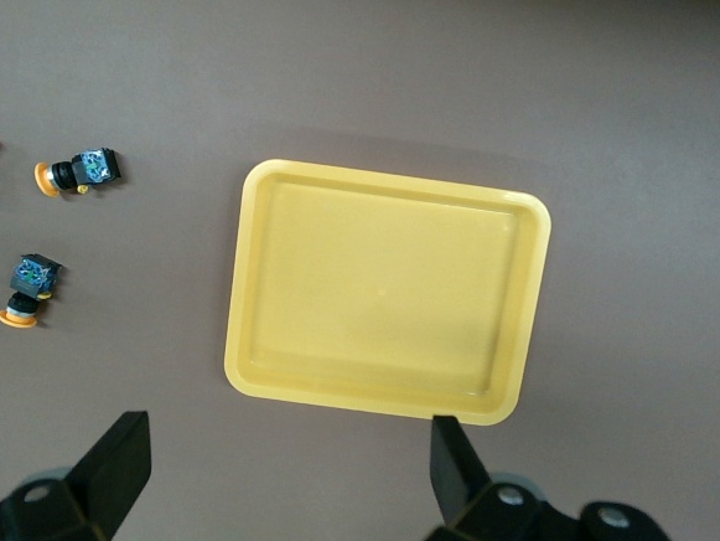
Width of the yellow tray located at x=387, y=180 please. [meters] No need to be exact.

I'd say 0.33 meters.

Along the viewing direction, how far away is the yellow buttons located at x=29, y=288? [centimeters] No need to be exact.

Around 53 centimeters.

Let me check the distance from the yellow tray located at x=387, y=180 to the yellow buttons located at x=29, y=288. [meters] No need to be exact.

Somewhere around 0.41 meters.

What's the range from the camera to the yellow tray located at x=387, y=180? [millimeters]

Around 512 millimeters.

